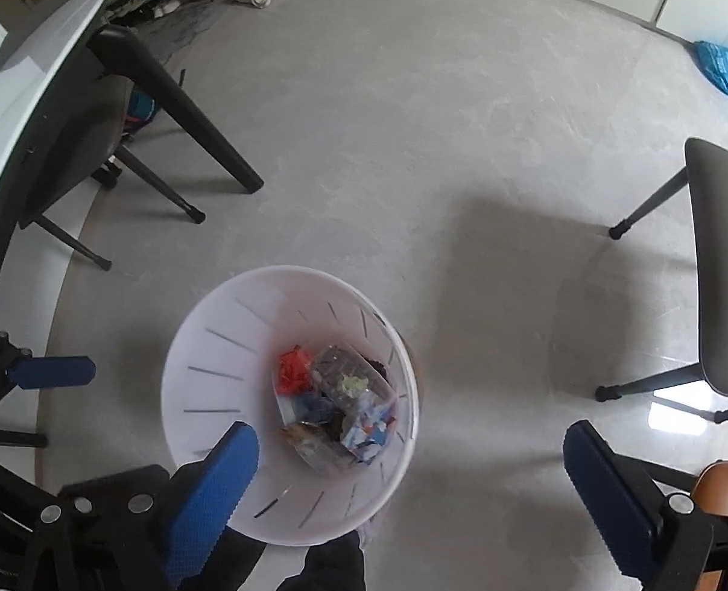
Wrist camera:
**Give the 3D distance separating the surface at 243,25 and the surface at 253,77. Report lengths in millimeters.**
Around 529 millimeters

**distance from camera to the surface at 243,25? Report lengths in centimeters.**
Around 139.8 centimeters

